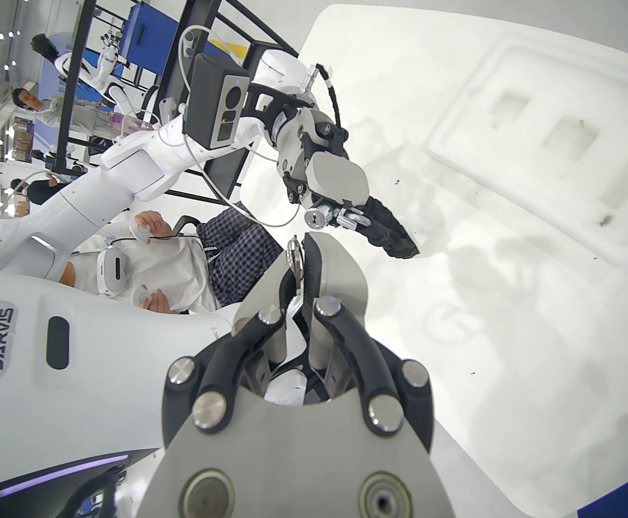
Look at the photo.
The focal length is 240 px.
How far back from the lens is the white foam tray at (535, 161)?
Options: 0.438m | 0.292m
0.292m

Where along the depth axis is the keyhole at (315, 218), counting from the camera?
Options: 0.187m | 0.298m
0.187m

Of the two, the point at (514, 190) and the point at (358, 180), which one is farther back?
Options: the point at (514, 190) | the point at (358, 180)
the point at (514, 190)

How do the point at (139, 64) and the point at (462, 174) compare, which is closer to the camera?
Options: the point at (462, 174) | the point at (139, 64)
the point at (462, 174)

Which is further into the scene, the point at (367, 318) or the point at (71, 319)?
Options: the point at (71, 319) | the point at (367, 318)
the point at (367, 318)

